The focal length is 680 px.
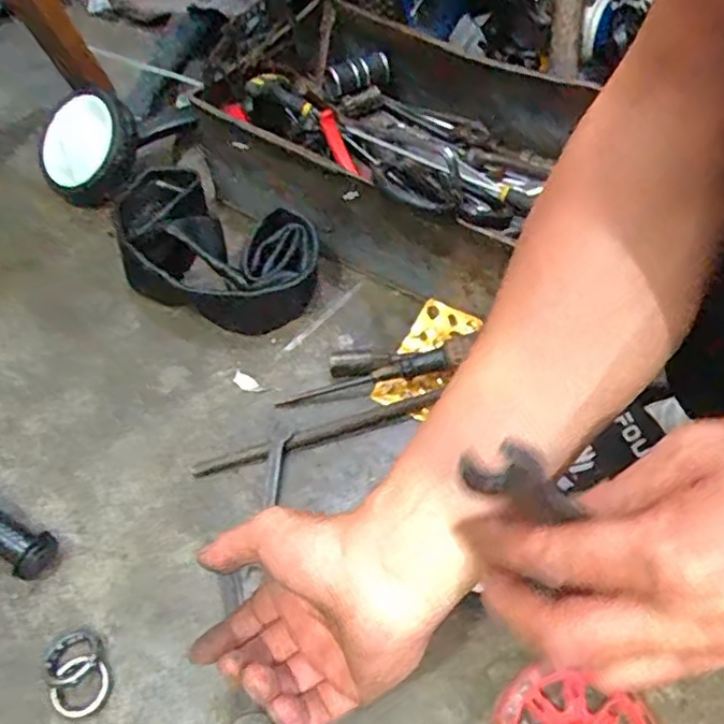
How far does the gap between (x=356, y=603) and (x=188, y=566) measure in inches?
8.36

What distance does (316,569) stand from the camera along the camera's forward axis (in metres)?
0.310

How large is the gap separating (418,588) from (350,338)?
318 millimetres

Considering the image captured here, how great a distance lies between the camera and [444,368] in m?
0.545

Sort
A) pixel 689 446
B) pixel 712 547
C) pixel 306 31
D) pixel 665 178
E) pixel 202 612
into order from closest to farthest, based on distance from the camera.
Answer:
pixel 712 547 < pixel 689 446 < pixel 665 178 < pixel 202 612 < pixel 306 31

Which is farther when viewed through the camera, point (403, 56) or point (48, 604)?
point (403, 56)

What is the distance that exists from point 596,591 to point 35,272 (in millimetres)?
548

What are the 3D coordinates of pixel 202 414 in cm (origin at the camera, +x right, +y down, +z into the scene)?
(-12.7, 4.2, 54.0)

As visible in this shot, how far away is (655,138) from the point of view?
0.280 metres

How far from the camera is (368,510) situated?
0.311m

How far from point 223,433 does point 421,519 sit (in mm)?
271

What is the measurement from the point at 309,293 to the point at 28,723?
0.383 m

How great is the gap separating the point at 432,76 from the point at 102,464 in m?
0.475

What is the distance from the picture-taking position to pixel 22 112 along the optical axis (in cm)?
72.9

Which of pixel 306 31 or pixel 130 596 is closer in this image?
pixel 130 596

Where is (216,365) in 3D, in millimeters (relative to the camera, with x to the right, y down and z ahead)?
(-123, 3, 571)

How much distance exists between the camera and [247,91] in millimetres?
617

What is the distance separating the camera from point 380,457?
0.516 metres

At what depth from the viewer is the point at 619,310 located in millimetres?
285

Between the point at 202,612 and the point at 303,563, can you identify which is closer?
the point at 303,563

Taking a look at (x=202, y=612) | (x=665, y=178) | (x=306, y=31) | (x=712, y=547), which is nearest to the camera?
(x=712, y=547)

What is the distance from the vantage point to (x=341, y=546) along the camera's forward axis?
30.7cm

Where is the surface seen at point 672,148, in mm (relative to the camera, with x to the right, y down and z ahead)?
(127, -87, 278)
